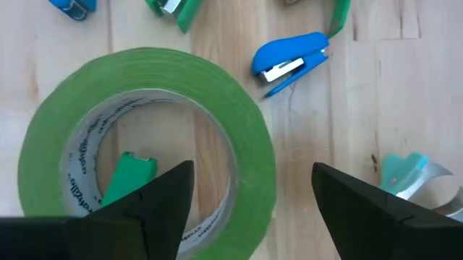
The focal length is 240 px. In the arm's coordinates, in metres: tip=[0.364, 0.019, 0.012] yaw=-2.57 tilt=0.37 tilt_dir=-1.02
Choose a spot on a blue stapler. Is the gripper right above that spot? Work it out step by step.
Blue stapler: at (291, 61)
Where the gripper would land: (254, 170)
Offset right in the image ≈ 0.019 m
Offset up in the image ≈ 0.053 m
Image right, in the arm's axes = (cos(yaw), sin(yaw)) = (cos(-2.57), sin(-2.57)) = (-0.841, -0.541)
Image up, in the arm's axes = (-sin(yaw), cos(yaw)) = (0.541, -0.841)
Move = offset right · image right + offset up · image up = 0.019 · (-0.841, -0.541) + 0.053 · (0.541, -0.841) = (0.013, -0.055) m
Goal = tip + move = (0.364, 0.019) + (0.013, -0.055) = (0.377, -0.036) m
Length of the move = √(0.013² + (-0.055)²) = 0.057 m
Lined up (within 0.02 m)? 0.057 ≥ 0.02, so no
